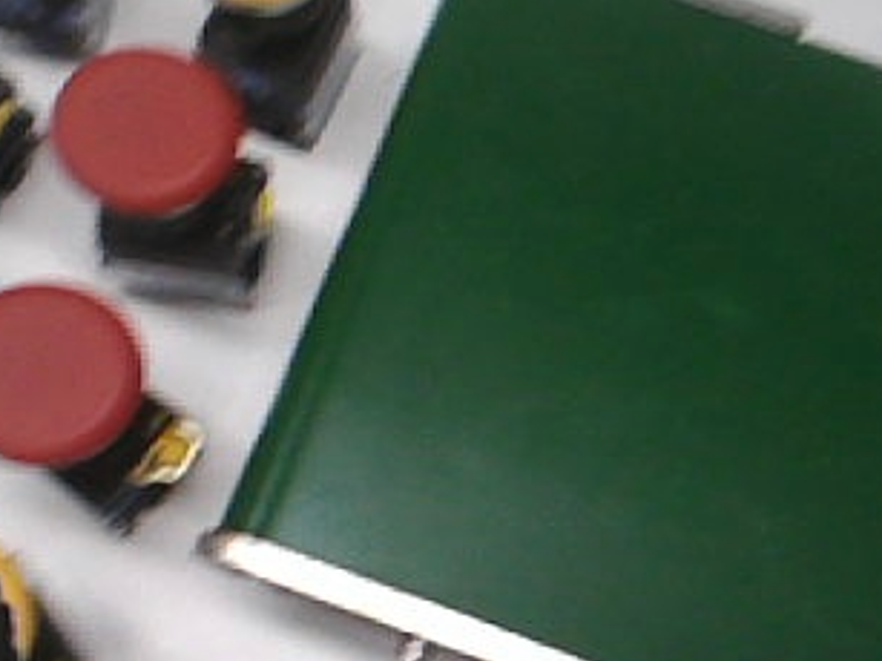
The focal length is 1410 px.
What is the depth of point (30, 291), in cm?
27.5
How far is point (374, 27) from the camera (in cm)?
38.1
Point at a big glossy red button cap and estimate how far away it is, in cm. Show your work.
Location: (38, 366)
Edge pixels: (40, 285), (40, 464)
Span in the image = 464 − 285 = 179 px
Real span ≈ 3.5 cm
Distance from the camera = focal length × real span / span in the image = 1410 × 3.5 / 179 = 27.6 cm
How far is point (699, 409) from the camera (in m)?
0.28
